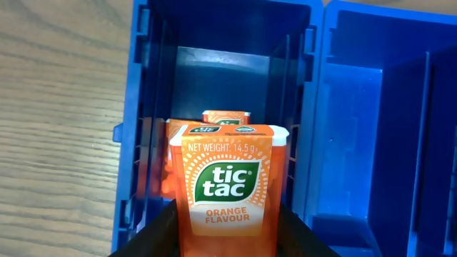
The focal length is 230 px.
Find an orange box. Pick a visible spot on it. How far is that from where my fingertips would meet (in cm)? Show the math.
Where the fingertips would meet: pixel (224, 214), depth ≈ 9.6 cm
Orange box: pixel (229, 157), depth ≈ 7.4 cm
Forward = object depth − fingertip depth = 7.4 − 9.6 = -2.2 cm
Right of the fingertips ≈ 0.2 cm
Down from the fingertips ≈ -2.7 cm
Total distance = √(forward² + right² + down²) = √((-2.2)² + 0.2² + (-2.7)²) = 3.5 cm
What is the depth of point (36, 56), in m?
0.19
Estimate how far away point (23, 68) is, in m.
0.19
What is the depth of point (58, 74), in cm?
19.5
